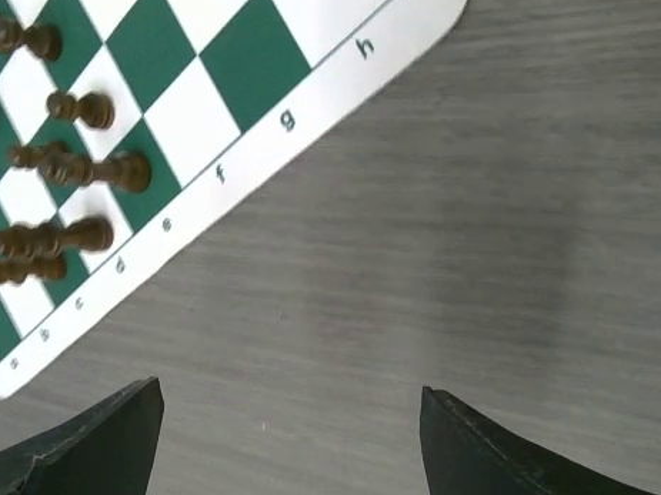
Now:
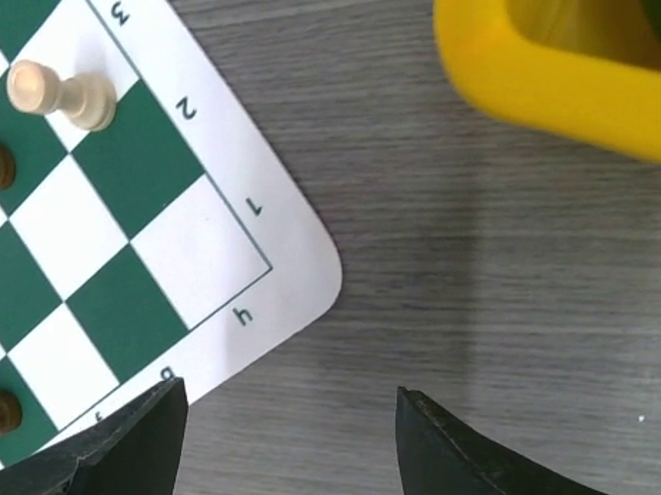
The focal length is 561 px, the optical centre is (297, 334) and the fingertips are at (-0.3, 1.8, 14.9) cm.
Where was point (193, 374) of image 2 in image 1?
[311, 115]
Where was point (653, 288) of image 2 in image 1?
out of view
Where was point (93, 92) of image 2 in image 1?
out of view
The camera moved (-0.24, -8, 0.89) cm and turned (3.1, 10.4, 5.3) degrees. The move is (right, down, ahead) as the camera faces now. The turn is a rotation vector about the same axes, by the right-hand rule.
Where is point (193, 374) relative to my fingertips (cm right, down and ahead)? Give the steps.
In image 1: (311, 115)
Lens distortion: small
Corrected for the turn = (311, 115) rotated by (-3.1, -10.4, -5.3) degrees = (190, 151)
Parallax in y = 151 - 374 = -223 px
Pixels from centre = 151 - 334 = -183 px
Depth = (focal length * move down - pixels from centre * move ahead) / parallax = (561 * (-8) - (-183) * 0.89) / (-223) = (-4488 - (-162.87)) / (-223) = -4325.13 / (-223) = 19.4 cm
Right of the camera = (x - centre x) * depth / focal length = (193 - 297) * 19.4 / 561 = -3.6 cm
Down from the camera = (y - centre y) * depth / focal length = (374 - 334) * 19.4 / 561 = 1.4 cm
From the fingertips = (right, down, depth) - fingertips = (-3.6, 1.4, 19.4) - (-0.3, 1.8, 14.9) = (-3.3, -0.4, 4.5) cm
Between the fingers? no
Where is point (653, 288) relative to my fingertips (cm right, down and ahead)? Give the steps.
In image 1: out of view, so can't triangulate
Depth ~ 14.6 cm
Right of the camera = (x - centre x) * depth / focal length = (653 - 297) * 14.6 / 561 = 9.3 cm
Down from the camera = (y - centre y) * depth / focal length = (288 - 334) * 14.6 / 561 = -1.2 cm
From the fingertips = (right, down, depth) - fingertips = (9.3, -1.2, 14.6) - (-0.3, 1.8, 14.9) = (9.6, -3.0, -0.3) cm
Between the fingers? no
